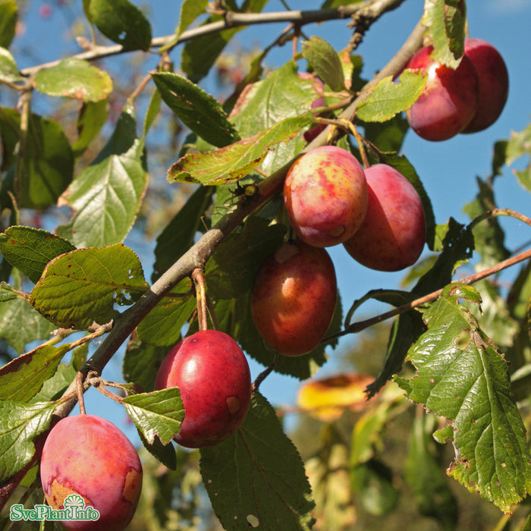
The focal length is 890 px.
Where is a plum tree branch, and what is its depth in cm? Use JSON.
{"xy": [222, 229], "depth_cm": 33.8}
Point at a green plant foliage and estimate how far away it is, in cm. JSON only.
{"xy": [234, 155], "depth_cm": 33.2}
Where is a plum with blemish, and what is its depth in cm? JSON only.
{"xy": [208, 386], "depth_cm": 30.2}
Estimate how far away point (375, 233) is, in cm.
35.2
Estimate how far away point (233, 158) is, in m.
0.331
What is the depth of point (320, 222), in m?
0.325
